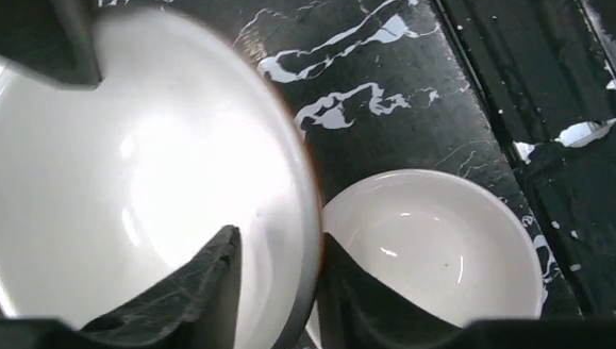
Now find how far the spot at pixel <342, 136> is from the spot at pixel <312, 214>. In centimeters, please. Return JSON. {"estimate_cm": 17.1}
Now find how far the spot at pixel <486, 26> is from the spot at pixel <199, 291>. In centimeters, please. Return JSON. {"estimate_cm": 24.1}
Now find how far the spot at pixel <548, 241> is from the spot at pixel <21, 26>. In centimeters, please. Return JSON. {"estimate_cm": 27.5}
